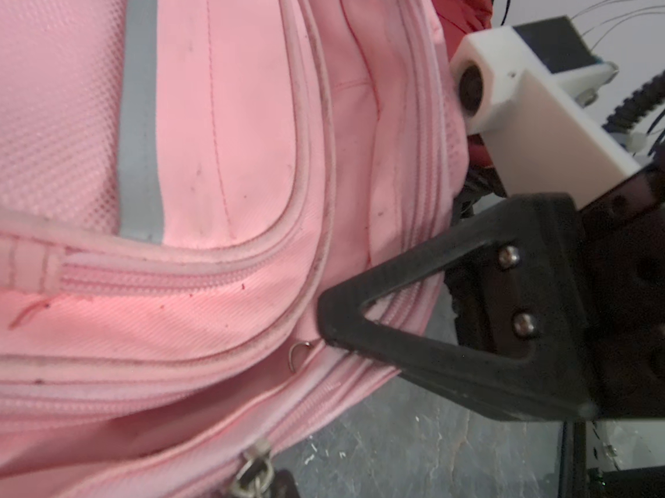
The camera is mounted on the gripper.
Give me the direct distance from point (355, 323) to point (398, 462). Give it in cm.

about 10.8 cm

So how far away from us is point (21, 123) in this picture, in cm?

about 6.8 cm

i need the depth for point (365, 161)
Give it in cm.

about 16.5 cm

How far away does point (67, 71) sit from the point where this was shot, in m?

about 0.081 m

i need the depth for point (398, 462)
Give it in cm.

about 20.2 cm

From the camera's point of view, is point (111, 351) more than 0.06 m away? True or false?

true

